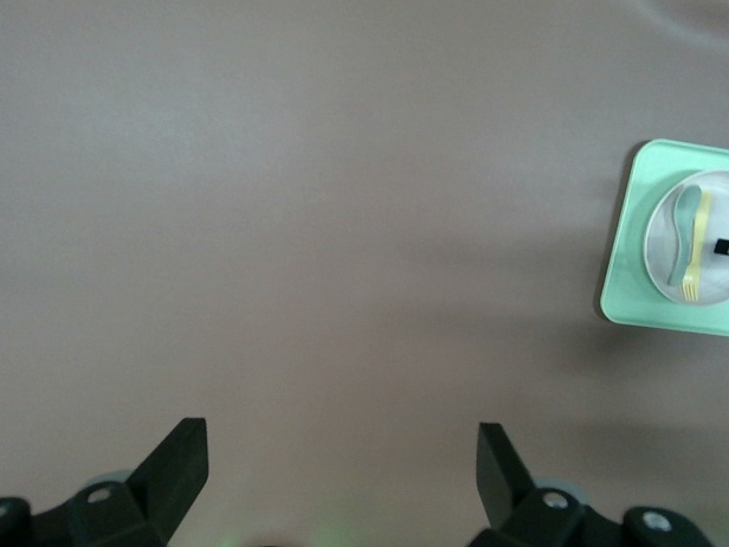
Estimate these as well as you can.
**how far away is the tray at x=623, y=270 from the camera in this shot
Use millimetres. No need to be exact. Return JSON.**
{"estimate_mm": 661}

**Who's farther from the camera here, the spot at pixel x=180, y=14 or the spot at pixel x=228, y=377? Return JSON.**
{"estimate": "spot at pixel x=228, y=377"}

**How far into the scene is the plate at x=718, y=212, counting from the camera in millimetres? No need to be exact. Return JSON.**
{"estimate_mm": 641}

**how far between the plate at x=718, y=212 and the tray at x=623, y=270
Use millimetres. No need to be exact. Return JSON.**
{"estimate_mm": 154}

